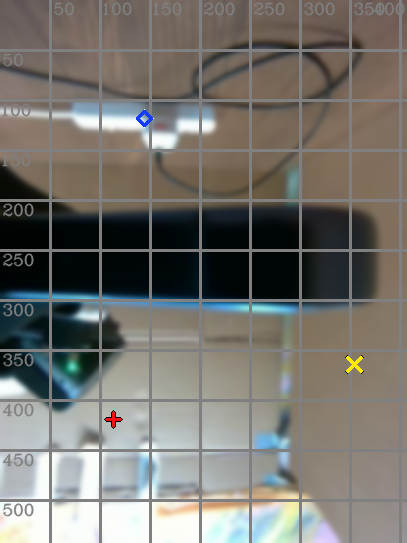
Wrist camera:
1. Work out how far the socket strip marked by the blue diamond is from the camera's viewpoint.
0.514 m
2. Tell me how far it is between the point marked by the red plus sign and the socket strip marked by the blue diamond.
0.748 m
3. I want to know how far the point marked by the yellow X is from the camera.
0.650 m
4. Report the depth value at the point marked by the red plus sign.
0.945 m
